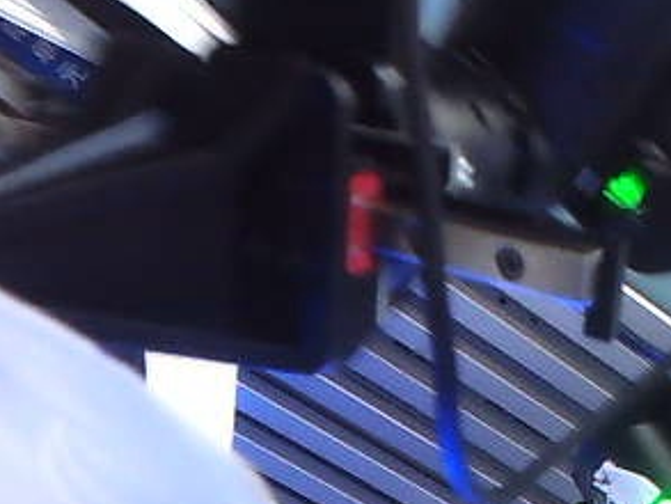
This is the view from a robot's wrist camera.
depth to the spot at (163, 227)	0.201 metres.
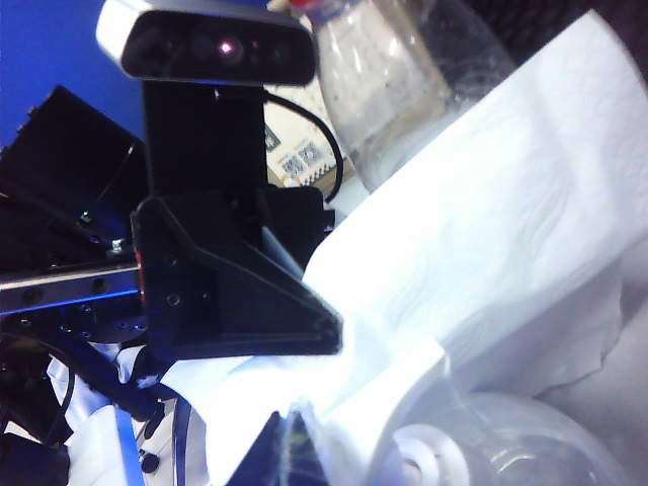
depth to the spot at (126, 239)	0.170 metres.
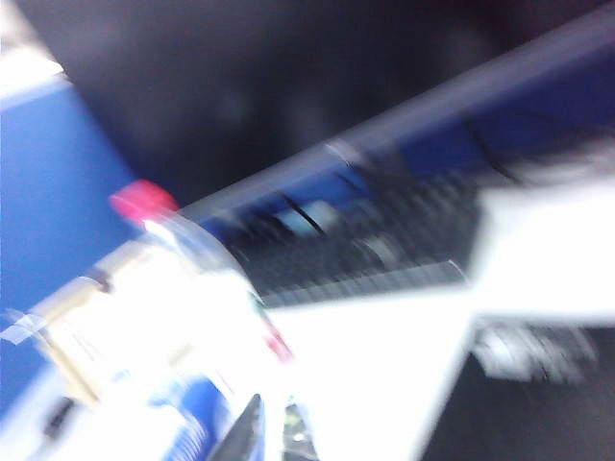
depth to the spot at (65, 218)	0.770 metres.
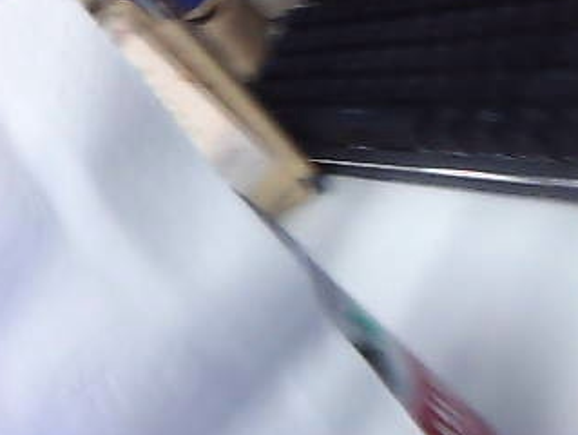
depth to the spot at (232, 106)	0.457 metres.
